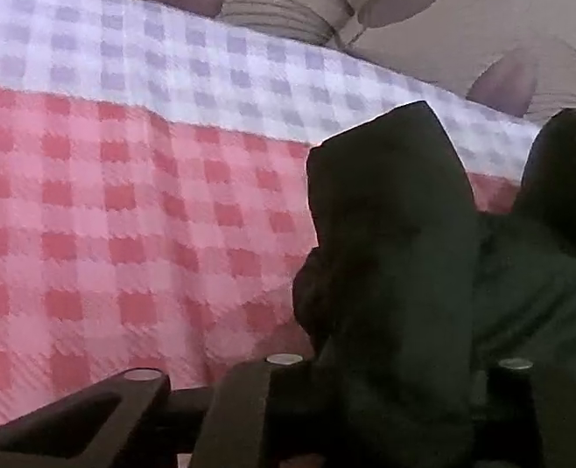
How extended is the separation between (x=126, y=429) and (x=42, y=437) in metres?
0.013

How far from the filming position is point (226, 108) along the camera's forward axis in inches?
12.55

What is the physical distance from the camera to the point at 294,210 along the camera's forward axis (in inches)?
11.42

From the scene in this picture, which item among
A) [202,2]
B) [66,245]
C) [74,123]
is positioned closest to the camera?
[66,245]

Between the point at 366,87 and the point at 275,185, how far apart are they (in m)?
0.128

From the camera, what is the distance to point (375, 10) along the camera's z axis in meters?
0.373

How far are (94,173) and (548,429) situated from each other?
207mm

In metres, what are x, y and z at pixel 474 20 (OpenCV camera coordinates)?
(0.117, -0.136, 0.388)

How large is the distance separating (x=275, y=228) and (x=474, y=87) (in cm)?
24.3

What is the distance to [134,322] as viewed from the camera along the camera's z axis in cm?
20.9

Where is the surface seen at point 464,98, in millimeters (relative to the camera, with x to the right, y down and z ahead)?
(126, -98, 451)

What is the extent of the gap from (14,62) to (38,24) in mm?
36

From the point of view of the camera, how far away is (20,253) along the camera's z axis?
0.207 meters

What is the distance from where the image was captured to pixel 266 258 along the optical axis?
10.28 inches

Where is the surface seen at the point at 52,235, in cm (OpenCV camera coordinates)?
(-8.2, 0.2, 21.8)

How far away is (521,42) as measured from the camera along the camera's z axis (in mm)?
412

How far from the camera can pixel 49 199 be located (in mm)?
228

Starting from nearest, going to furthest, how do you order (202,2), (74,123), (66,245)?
(66,245) → (74,123) → (202,2)

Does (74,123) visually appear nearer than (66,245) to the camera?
No

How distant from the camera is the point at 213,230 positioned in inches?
10.12

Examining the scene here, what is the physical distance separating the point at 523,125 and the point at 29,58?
35.4cm

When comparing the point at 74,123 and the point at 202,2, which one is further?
the point at 202,2
